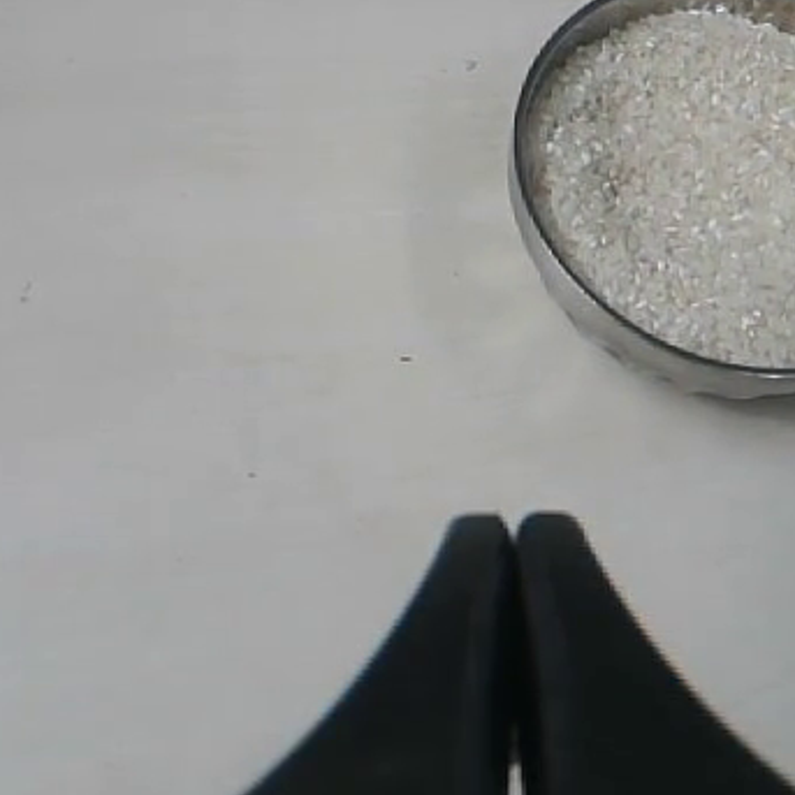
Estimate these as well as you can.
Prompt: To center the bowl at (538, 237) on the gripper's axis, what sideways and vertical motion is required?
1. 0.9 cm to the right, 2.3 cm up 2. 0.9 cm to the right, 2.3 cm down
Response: 2

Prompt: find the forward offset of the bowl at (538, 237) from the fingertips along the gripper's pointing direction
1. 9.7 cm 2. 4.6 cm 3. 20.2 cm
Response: 3

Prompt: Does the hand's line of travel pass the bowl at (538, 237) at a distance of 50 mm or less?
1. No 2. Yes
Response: 2

